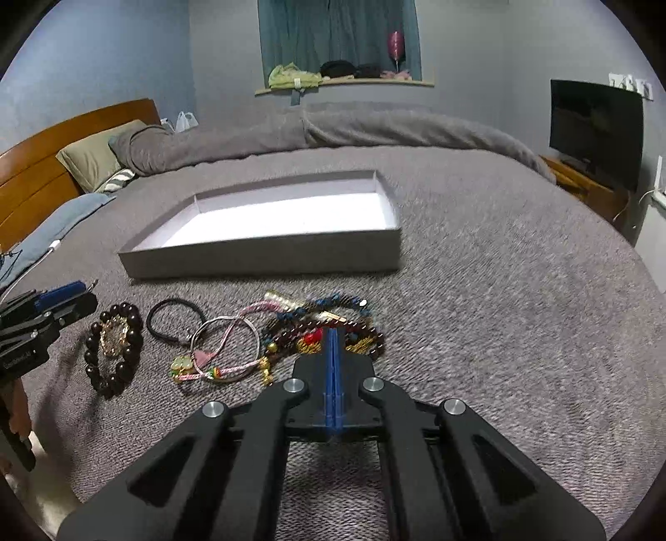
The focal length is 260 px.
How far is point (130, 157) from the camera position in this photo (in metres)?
0.906

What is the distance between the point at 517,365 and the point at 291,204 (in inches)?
12.74

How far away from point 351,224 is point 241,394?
19.9 cm

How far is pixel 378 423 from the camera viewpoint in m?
0.067

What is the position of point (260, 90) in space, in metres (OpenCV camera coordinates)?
(-0.650, -1.693, 1.881)

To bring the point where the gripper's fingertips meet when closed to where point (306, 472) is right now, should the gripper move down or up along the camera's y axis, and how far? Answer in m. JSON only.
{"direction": "down", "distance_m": 0.065}

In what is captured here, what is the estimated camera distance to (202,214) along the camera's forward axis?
0.371 m

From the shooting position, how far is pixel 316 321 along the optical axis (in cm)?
15.9

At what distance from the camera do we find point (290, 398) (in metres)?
0.074

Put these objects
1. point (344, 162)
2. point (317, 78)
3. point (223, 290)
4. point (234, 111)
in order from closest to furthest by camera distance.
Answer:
point (223, 290) → point (344, 162) → point (317, 78) → point (234, 111)

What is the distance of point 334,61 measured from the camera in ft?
5.920

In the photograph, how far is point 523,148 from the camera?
56.8 cm

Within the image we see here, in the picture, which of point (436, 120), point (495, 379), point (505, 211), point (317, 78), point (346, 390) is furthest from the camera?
point (317, 78)

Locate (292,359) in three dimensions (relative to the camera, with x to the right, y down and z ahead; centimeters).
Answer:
(-2.4, 5.4, 15.4)

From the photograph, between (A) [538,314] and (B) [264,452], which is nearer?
(B) [264,452]

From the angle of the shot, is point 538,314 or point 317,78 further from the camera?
point 317,78

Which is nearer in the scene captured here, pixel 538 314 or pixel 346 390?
pixel 346 390

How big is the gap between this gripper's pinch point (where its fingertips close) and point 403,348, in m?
0.048

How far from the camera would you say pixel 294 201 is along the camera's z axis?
0.352 meters

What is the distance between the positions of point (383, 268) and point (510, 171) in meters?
0.509

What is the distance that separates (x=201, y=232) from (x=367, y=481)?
335 mm

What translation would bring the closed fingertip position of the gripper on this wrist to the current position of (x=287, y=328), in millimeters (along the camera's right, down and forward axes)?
(-30, 0, 37)

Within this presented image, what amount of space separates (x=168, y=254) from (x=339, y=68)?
8.036ft

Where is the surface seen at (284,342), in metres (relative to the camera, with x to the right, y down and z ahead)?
(-0.028, 0.044, 0.155)

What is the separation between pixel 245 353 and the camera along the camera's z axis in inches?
6.18

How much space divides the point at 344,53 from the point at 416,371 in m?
3.044

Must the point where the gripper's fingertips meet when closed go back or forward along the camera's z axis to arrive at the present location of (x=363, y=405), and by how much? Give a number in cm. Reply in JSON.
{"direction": "back", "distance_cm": 5.4}
